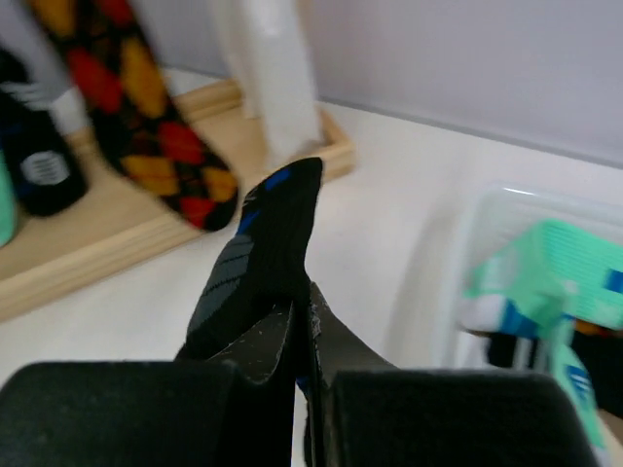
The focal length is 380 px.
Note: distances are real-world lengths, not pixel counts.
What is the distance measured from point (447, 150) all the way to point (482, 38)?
0.153 meters

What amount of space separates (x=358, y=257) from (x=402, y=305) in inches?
3.16

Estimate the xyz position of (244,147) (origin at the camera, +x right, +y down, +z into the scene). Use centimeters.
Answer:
(-10.2, -13.7, 58.6)

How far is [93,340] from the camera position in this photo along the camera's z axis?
1.410ft

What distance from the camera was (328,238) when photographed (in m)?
0.492

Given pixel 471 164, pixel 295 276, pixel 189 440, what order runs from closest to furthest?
pixel 189 440, pixel 295 276, pixel 471 164

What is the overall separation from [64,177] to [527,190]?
585 mm

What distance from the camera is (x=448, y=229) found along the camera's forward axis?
0.491 meters

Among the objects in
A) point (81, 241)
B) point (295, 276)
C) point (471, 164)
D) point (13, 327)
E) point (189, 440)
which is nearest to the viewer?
point (189, 440)

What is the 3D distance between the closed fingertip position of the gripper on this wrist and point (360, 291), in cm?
30.8

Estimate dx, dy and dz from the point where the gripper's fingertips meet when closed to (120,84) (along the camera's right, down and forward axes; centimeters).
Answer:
(-14.1, -13.5, 13.6)

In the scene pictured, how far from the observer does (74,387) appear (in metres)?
0.033

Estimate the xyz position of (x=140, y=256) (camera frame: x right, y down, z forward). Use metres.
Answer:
(-0.211, 0.024, 0.470)

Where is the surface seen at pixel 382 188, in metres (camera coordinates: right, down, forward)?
(0.099, -0.068, 0.536)

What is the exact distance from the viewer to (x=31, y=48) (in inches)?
27.12

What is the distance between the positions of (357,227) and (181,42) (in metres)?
0.498

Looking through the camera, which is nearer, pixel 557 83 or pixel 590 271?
pixel 590 271

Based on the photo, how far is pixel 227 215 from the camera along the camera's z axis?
42.7 centimetres

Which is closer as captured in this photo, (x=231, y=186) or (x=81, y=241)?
(x=231, y=186)

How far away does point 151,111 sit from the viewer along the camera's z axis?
0.312 metres

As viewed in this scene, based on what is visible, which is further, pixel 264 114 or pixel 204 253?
pixel 204 253

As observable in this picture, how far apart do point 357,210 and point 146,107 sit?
0.294m

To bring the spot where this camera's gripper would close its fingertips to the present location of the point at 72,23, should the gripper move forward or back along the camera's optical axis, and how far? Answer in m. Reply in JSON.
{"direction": "forward", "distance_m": 0.100}

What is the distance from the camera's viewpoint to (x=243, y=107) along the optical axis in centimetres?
63.7

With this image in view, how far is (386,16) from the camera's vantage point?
525mm

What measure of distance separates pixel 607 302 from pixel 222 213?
1.308 feet

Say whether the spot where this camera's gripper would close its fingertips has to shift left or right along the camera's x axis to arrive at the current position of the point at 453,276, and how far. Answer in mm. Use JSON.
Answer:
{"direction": "right", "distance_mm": 130}
